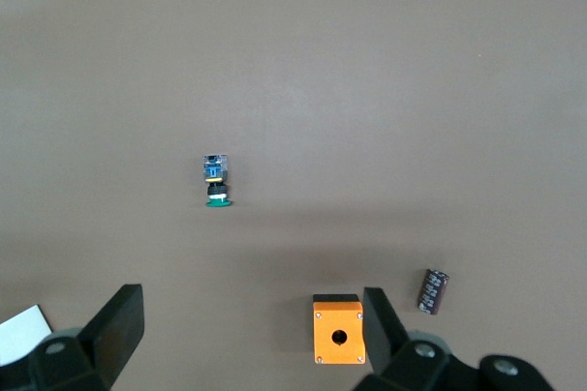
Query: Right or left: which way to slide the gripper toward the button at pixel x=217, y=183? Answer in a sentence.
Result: Relative to my fingers, the button at pixel x=217, y=183 is on my left.
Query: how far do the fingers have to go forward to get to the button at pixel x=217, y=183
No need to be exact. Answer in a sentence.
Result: Along the tool axis, the button at pixel x=217, y=183 sits beyond the tool tip by 42 cm.
